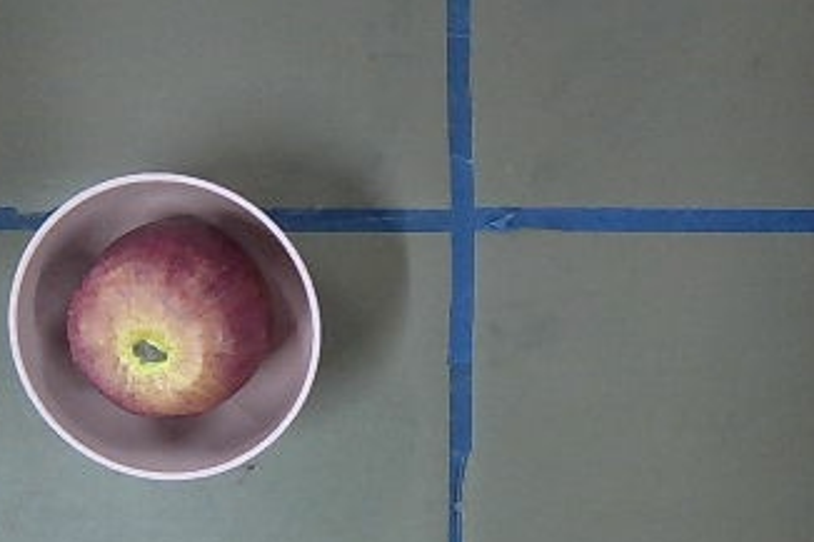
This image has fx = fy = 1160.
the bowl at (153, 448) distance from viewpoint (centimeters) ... 47.5
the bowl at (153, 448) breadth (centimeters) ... 12.0
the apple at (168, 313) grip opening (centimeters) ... 7.7
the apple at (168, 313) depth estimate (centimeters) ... 44.3
